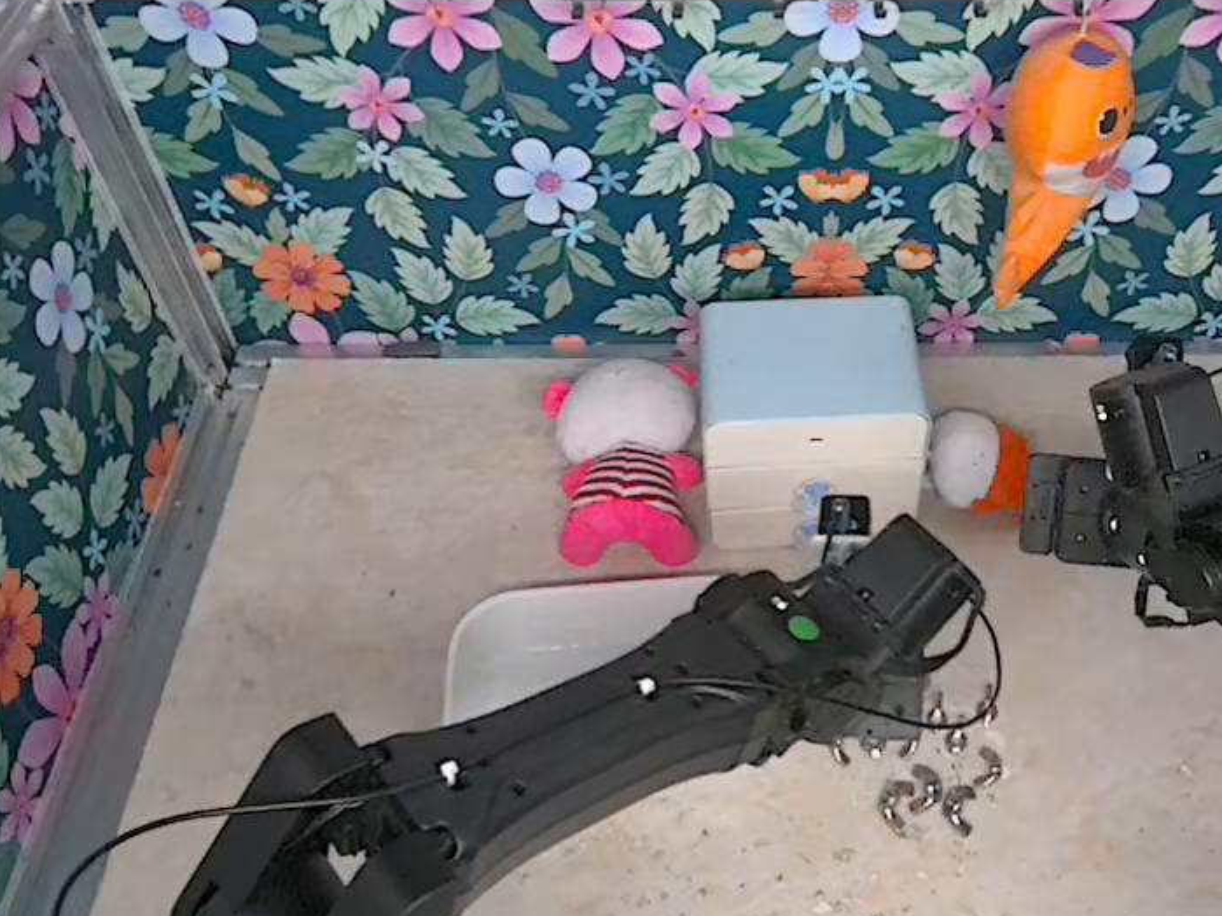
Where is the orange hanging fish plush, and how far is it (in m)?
(1074, 79), 0.935 m
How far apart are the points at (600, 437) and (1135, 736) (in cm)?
49.2
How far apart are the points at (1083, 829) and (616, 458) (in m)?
0.464
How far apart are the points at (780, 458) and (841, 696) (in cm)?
38.8
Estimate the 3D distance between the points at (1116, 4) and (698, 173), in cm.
36.8
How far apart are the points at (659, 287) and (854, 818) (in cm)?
53.5
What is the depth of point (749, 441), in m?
0.980
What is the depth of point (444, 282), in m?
1.207
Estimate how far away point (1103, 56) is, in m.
0.943
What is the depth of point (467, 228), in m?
1.156
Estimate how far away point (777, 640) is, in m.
0.603
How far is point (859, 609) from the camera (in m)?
0.658
